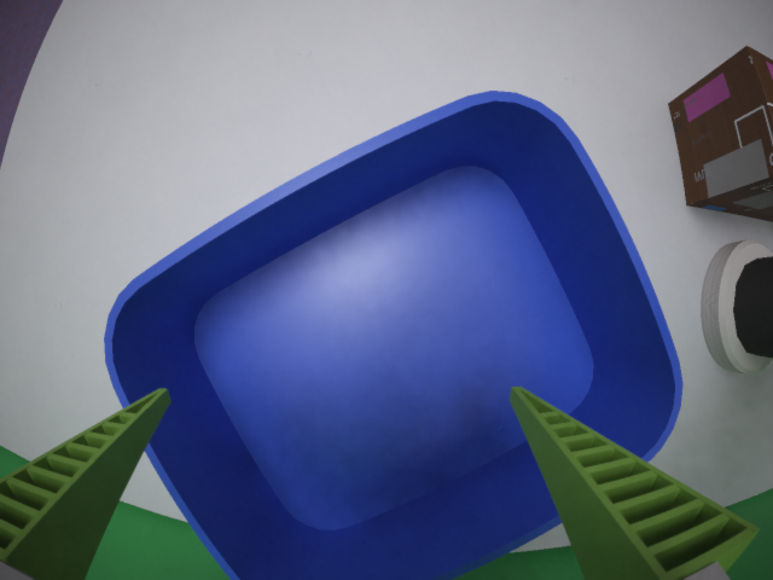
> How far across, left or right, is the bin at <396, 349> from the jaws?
0.023 metres to the right
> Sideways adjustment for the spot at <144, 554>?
0.119 metres to the left
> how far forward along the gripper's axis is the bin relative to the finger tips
0.083 metres
